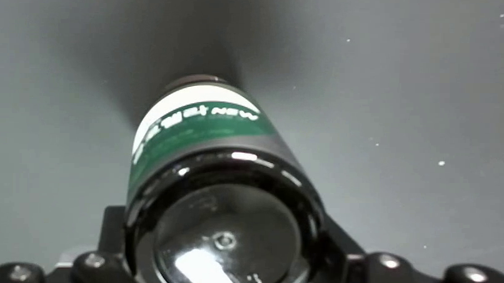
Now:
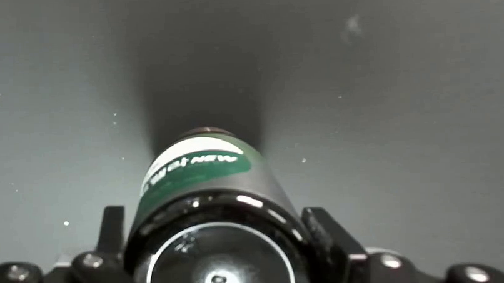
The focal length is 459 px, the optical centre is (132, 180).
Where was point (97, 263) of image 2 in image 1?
on the gripper
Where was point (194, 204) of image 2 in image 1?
moved
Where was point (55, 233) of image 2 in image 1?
[430, 176]
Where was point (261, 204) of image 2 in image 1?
moved
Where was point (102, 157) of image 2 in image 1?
[488, 72]
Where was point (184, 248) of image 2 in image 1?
moved
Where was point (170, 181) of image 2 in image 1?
moved
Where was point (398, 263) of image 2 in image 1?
on the gripper
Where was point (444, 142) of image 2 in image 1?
out of view
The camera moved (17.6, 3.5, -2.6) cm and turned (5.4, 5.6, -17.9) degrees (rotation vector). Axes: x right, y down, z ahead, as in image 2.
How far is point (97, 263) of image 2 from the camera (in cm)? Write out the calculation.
Match in image 1: it moves with the camera, so can't triangulate
Estimated depth ≈ 12.0 cm
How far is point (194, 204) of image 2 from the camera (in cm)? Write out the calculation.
Match in image 1: it moved, so can't triangulate
Estimated depth ≈ 14.8 cm
